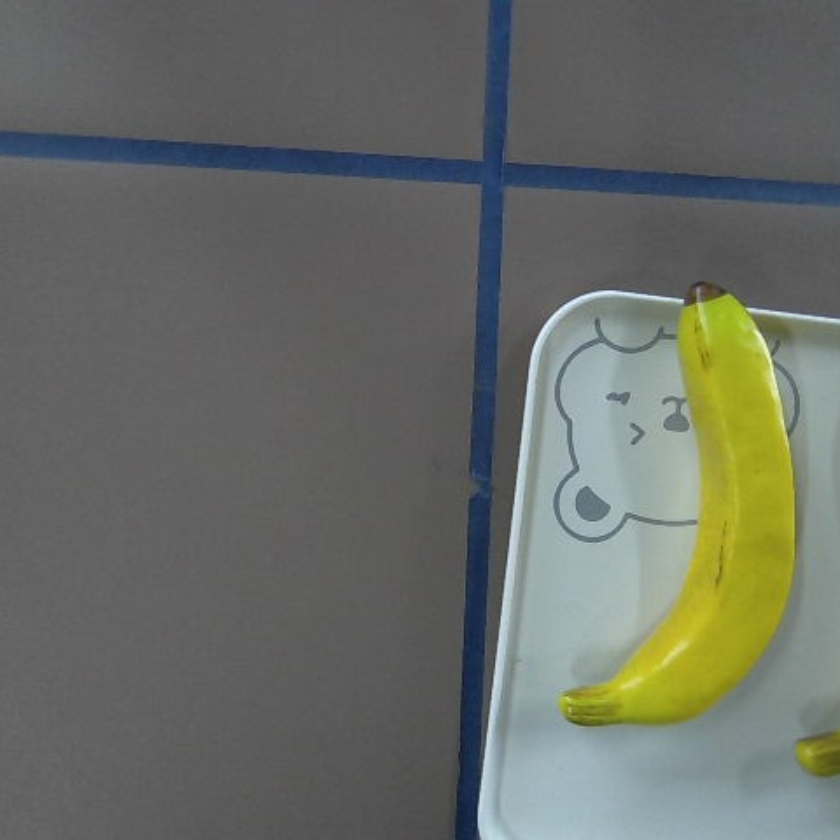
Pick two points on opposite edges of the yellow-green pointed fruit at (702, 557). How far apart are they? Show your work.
True size: about 16.4 cm
Opposite edges: (650, 723), (768, 349)
Apparent size = sqrt((768 - 650)^2 + (723 - 349)^2) = 392 px
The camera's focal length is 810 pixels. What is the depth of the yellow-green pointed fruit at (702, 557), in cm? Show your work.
Depth = focal length * true size / apparent size = 810 * 16.4 / 392 = 33.9 cm
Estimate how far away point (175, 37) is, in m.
0.34
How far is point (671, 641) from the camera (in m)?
0.35
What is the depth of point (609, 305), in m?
0.36
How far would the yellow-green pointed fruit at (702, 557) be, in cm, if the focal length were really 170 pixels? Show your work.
Depth = focal length * true size / apparent size = 170 * 16.4 / 392 = 7.1 cm
